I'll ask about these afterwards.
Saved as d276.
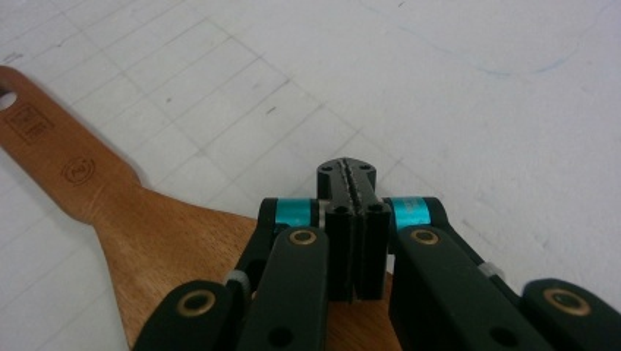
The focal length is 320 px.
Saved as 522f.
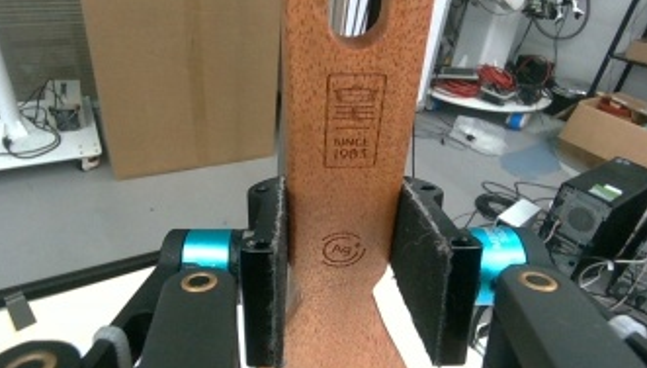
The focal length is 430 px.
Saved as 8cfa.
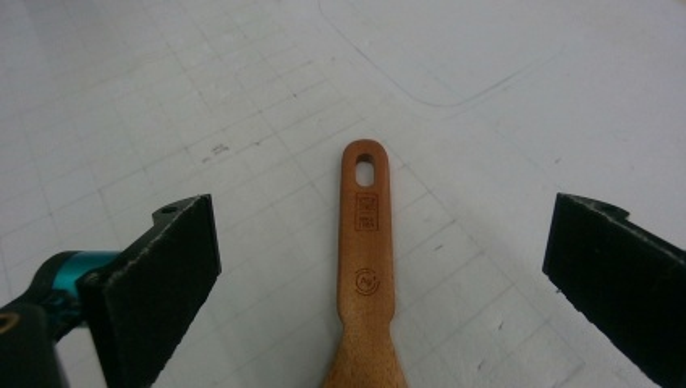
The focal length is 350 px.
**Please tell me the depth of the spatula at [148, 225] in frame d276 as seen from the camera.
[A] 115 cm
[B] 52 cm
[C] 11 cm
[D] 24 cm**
[C] 11 cm

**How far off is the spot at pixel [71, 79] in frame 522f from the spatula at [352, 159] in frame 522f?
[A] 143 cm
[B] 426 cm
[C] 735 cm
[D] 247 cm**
[D] 247 cm

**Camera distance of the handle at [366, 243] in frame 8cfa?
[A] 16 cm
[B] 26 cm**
[A] 16 cm

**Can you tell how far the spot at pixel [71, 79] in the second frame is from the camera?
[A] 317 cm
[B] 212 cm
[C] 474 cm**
[B] 212 cm

